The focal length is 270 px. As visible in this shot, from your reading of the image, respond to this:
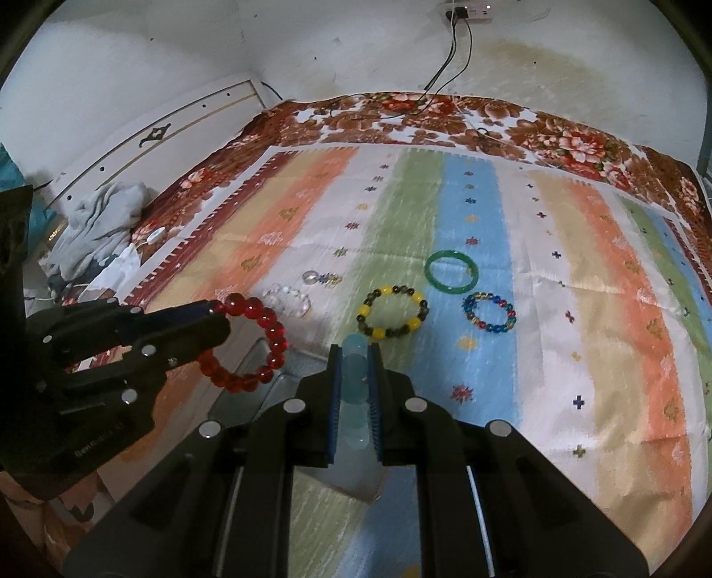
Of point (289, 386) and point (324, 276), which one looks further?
point (324, 276)

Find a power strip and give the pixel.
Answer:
(467, 9)

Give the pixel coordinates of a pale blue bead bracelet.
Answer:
(354, 378)

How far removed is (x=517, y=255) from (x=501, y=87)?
83.0cm

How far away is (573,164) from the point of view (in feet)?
1.832

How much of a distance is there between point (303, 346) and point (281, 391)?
0.065m

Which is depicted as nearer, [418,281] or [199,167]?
[418,281]

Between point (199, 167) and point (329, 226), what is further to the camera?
point (199, 167)

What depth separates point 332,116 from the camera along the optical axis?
0.849 meters

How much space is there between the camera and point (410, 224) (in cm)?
42.8

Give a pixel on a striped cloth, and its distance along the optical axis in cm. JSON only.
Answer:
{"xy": [556, 337], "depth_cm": 25.8}

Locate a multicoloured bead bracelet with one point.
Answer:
(488, 312)

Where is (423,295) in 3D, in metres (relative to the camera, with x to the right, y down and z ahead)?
(0.084, 0.009, 0.331)

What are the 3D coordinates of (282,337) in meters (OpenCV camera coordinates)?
(-0.049, 0.033, 0.175)

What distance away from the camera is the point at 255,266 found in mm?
402

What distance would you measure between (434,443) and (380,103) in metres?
1.098

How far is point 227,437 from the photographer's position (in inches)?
2.56

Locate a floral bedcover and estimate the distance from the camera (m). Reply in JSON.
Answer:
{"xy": [445, 119], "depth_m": 0.748}

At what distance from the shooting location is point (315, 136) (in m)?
0.787

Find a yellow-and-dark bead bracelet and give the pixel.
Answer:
[392,312]

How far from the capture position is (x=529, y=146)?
0.625 meters

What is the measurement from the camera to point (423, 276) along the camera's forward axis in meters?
0.352

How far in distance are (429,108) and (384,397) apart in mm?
1027
